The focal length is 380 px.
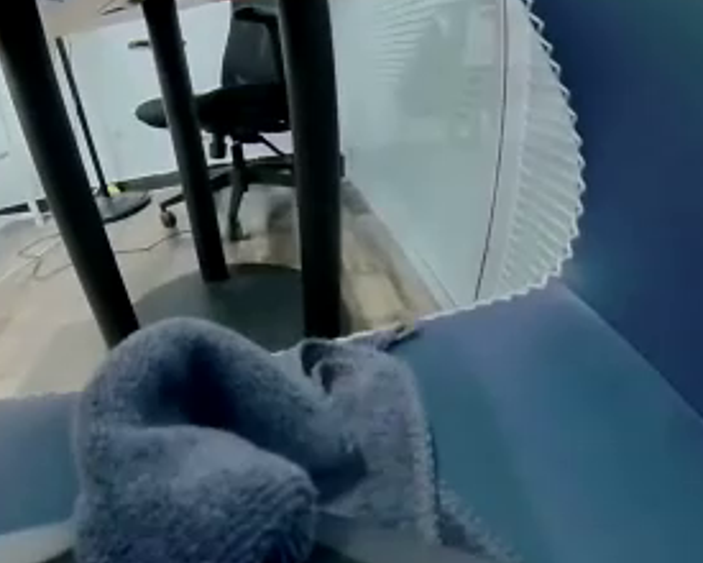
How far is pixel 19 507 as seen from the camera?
9.1 centimetres

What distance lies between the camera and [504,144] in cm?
63.1

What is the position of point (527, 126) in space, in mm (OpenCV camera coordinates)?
(266, -220, 567)

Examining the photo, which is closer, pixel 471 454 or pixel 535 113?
pixel 471 454

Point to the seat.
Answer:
(671, 482)

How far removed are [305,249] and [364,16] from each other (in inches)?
32.83

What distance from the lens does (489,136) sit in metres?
0.67

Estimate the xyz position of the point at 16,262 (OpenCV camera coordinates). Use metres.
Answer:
(-1.416, -0.103, 1.241)

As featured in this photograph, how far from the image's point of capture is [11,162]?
1.51 metres

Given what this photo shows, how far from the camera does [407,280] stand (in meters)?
1.05

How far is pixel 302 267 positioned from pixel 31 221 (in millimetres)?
1890

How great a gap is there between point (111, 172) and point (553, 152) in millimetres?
2056

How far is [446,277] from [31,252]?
1.65 meters

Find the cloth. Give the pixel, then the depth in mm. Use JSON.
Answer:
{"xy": [205, 518], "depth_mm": 62}

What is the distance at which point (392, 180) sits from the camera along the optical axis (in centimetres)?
117.8

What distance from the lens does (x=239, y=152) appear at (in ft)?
4.41

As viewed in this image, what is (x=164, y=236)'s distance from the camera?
4.435 feet

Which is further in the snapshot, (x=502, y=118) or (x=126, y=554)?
(x=502, y=118)

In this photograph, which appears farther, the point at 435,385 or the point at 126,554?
the point at 435,385
